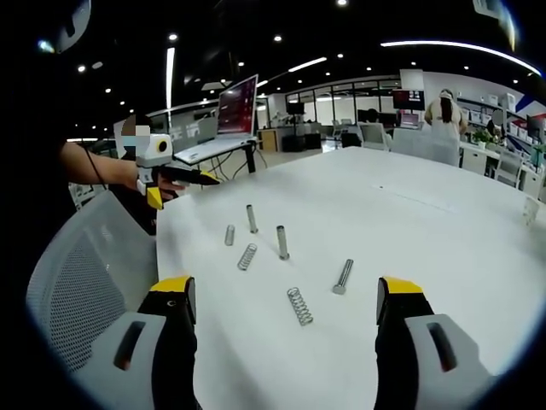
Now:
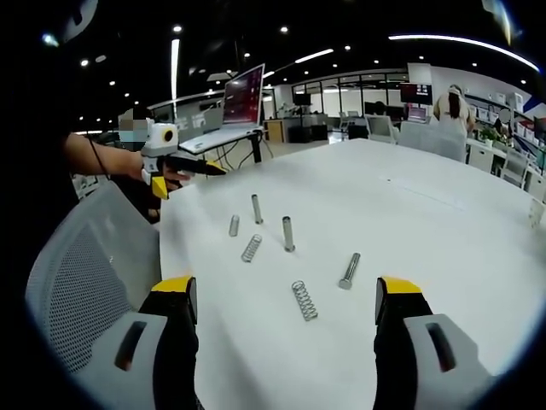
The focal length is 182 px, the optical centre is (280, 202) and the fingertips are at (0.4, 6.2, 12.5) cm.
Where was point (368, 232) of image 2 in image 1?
[361, 239]
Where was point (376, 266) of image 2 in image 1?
[368, 272]
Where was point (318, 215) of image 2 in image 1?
[312, 224]
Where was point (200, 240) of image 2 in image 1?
[195, 250]
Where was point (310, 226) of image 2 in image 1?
[303, 235]
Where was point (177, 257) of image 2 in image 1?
[173, 266]
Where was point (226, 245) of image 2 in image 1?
[222, 254]
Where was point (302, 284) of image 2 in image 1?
[297, 291]
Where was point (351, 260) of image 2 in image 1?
[344, 266]
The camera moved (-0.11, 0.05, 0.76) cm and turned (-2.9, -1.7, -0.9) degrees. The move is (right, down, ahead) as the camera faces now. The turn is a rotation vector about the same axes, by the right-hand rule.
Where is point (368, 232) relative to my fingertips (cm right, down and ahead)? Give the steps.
Same point in image 1: (361, 239)
Lens distortion: small
Corrected for the turn = (361, 239) rotated by (2.9, 1.7, 0.9) degrees = (366, 231)
Shift in x = 366 - 368 = -2 px, too small to triangulate
Depth by eye: about 28.3 cm
Right of the camera: about 15.2 cm
Down from the camera: about 5.2 cm
From the fingertips = (right, down, depth) - fingertips = (15.2, 5.2, 28.3) - (0.4, 6.2, 12.5) = (14.8, -1.0, 15.8) cm
Between the fingers? no
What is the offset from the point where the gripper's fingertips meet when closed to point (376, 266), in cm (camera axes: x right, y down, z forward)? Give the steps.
Same point in image 1: (368, 272)
Lens distortion: too large to triangulate
Depth by eye: about 21.6 cm
Right of the camera: about 13.4 cm
Down from the camera: about 9.0 cm
From the fingertips = (right, down, depth) - fingertips = (13.4, 9.0, 21.6) - (0.4, 6.2, 12.5) = (13.0, 2.8, 9.1) cm
Between the fingers? no
